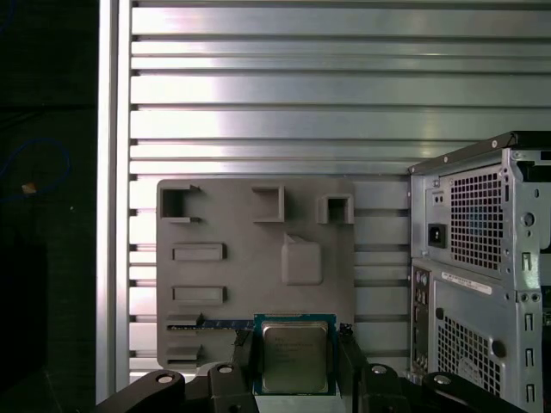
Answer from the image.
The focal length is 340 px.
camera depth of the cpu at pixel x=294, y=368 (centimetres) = 14.3
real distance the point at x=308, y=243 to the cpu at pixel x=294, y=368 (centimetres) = 10.7
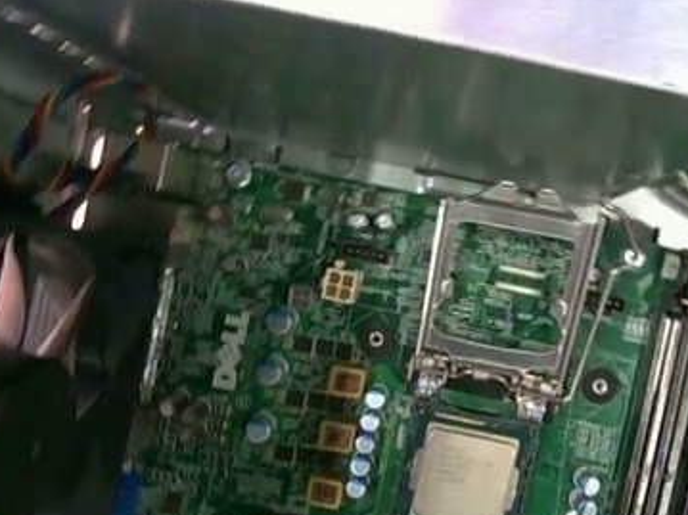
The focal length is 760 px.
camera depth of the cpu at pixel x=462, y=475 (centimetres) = 24.1
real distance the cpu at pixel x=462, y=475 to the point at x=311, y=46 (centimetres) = 16.1
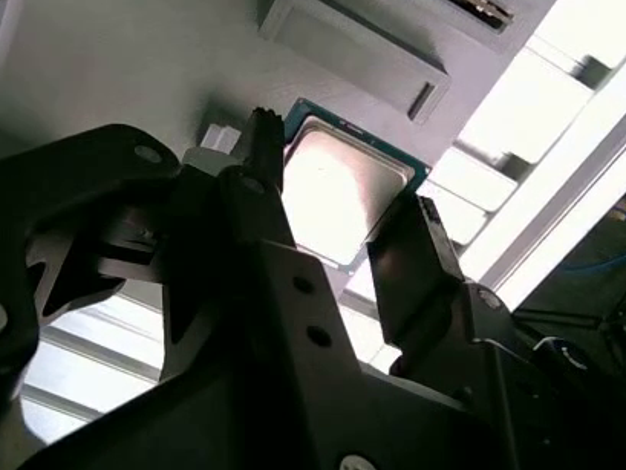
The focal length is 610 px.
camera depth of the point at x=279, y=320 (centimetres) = 8.1
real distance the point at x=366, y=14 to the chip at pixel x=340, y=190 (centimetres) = 6.5
